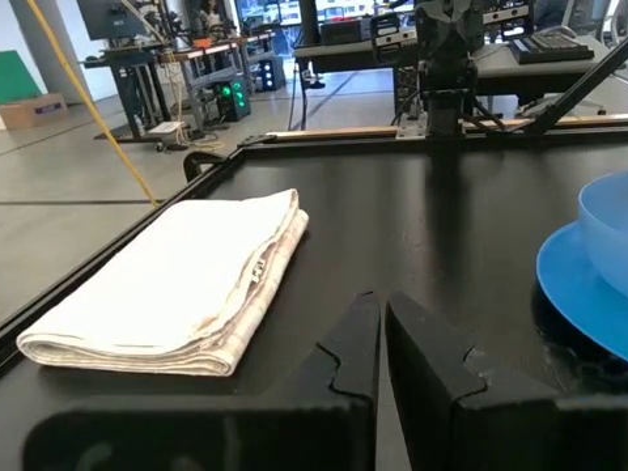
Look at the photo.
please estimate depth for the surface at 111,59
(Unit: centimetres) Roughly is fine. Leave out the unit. 394
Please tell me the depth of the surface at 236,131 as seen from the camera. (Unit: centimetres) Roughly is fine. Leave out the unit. 427
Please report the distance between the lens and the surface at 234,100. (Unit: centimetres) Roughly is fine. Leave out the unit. 468
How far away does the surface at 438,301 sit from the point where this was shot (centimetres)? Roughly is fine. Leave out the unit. 35
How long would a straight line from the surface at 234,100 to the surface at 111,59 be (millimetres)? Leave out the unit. 1218
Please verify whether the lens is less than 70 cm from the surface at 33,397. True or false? True.
